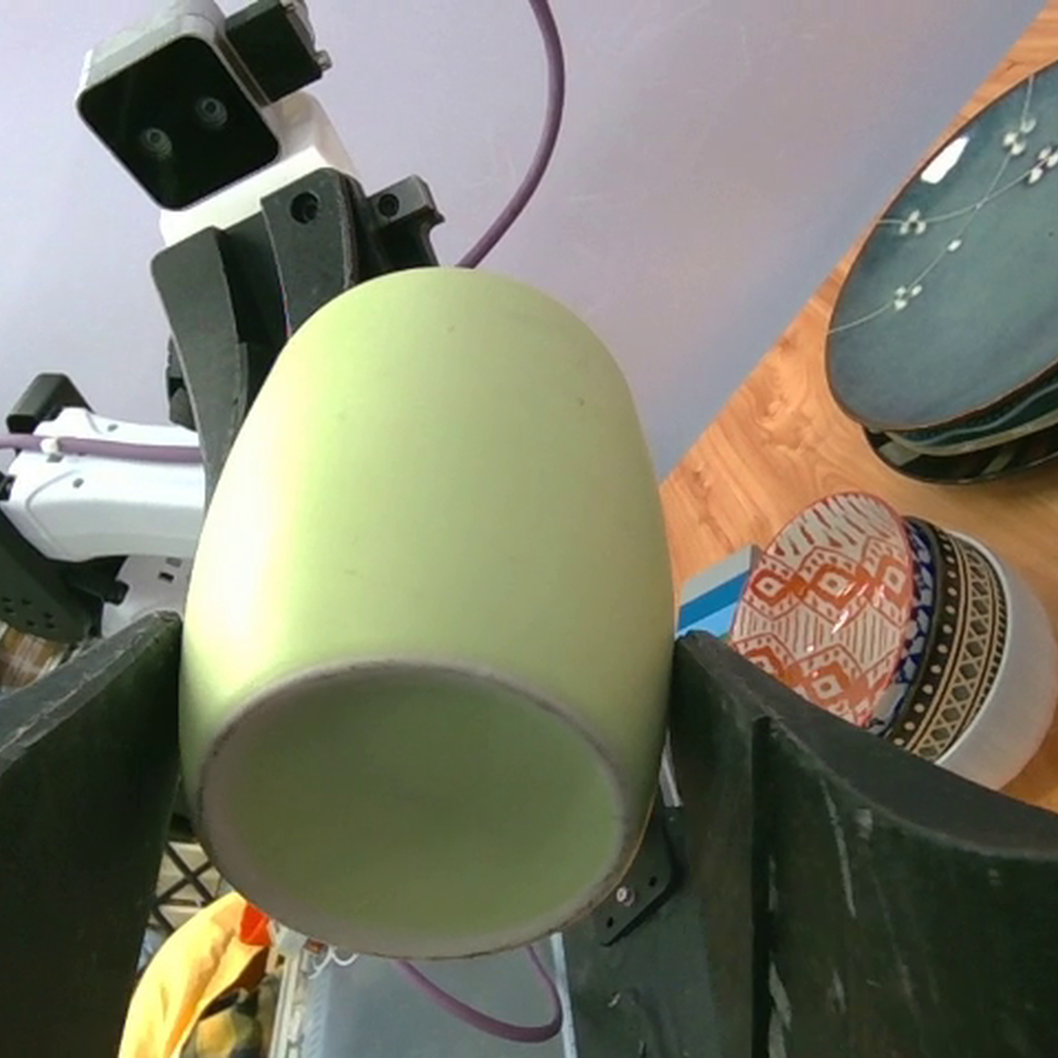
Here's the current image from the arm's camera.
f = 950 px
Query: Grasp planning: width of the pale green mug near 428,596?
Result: 6.5 cm.
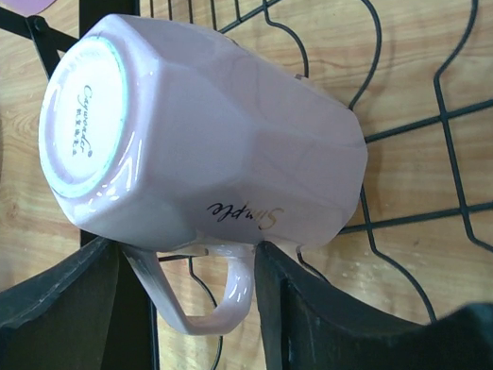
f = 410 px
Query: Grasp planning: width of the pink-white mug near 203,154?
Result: 9.7 cm.
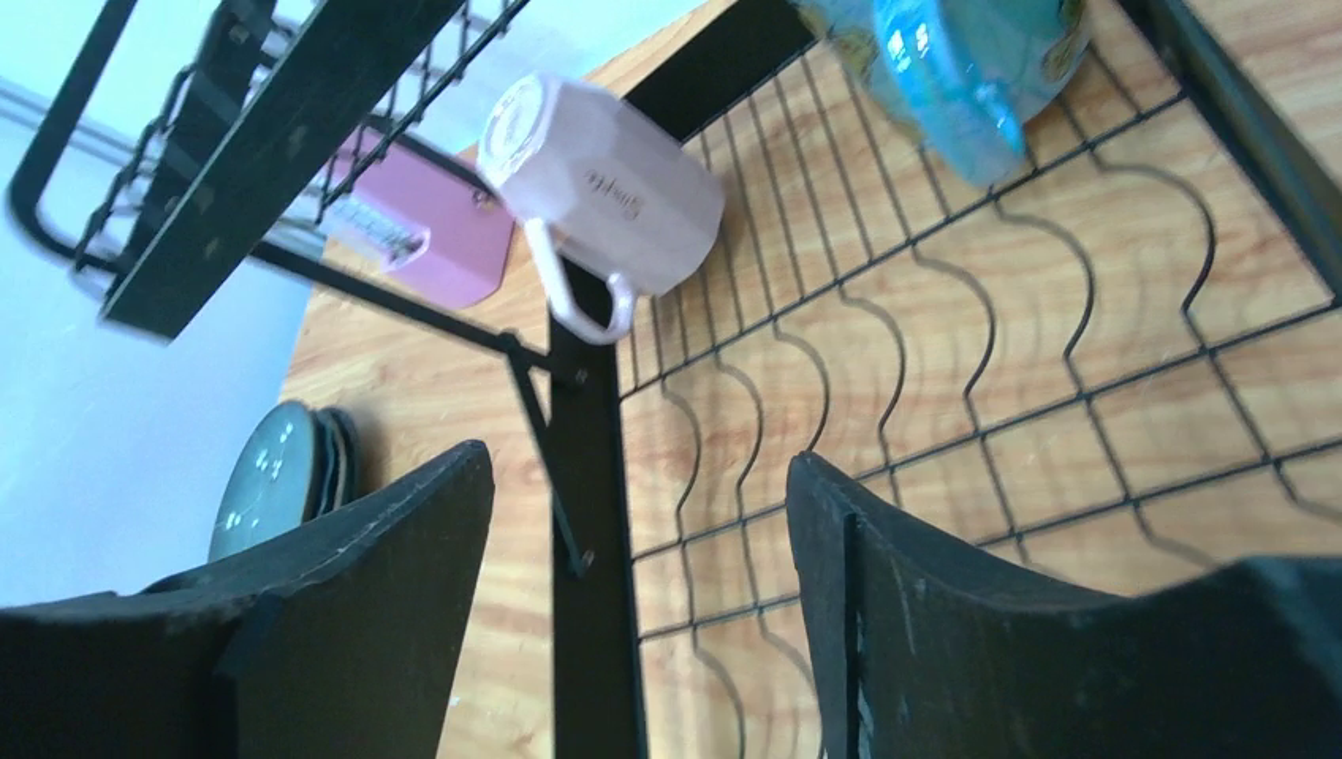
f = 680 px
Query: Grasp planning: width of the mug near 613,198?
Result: 8.8 cm.
